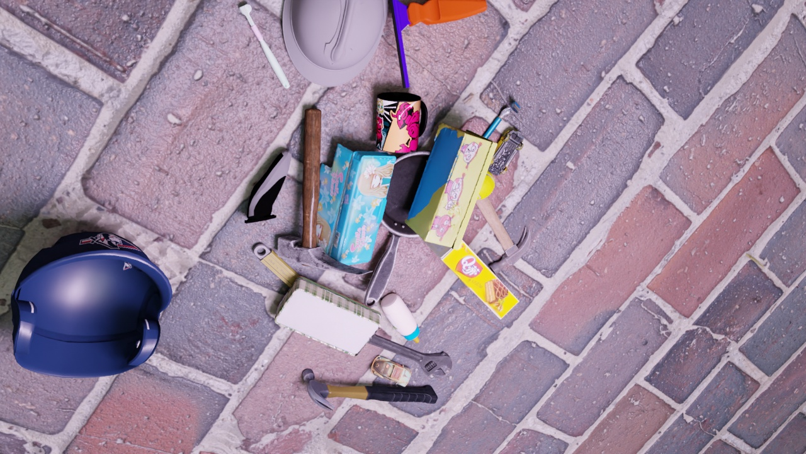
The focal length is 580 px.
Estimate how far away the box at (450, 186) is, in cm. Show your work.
Opposite edges: (469, 132), (430, 243)
True span: about 22.7 cm
Span in pixels = sqrt((469 - 430)^2 + (243 - 132)^2) = 118 px
Depth = focal length * true span / span in pixels = 580 * 22.7 / 118 = 111.6 cm
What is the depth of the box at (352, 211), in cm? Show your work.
Opposite edges: (367, 151), (342, 263)
True span: about 22.7 cm
Span in pixels = sqrt((367 - 342)^2 + (263 - 151)^2) = 115 px
Depth = focal length * true span / span in pixels = 580 * 22.7 / 115 = 114.5 cm
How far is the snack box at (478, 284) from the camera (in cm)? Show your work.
Opposite edges: (429, 243), (502, 318)
True span: about 23.1 cm
Span in pixels = sqrt((502 - 429)^2 + (318 - 243)^2) = 105 px
Depth = focal length * true span / span in pixels = 580 * 23.1 / 105 = 127.6 cm
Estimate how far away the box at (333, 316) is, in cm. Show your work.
Opposite edges: (283, 297), (371, 337)
True span: about 20.3 cm
Span in pixels = sqrt((371 - 283)^2 + (337 - 297)^2) = 97 px
Depth = focal length * true span / span in pixels = 580 * 20.3 / 97 = 121.4 cm
